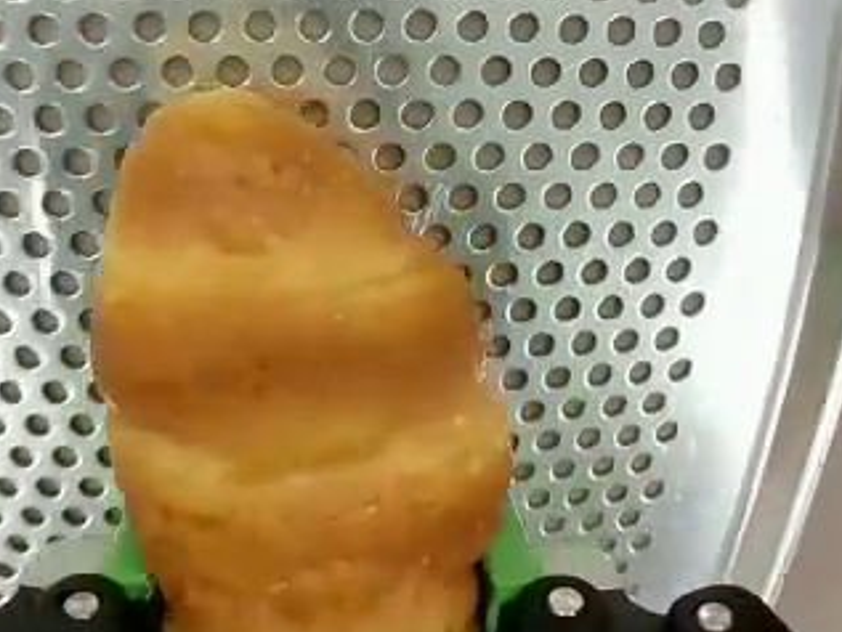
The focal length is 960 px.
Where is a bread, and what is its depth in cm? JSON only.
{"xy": [306, 418], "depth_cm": 10.0}
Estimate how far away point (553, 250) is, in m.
0.16
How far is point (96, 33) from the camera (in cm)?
14.2
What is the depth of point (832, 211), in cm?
15.8
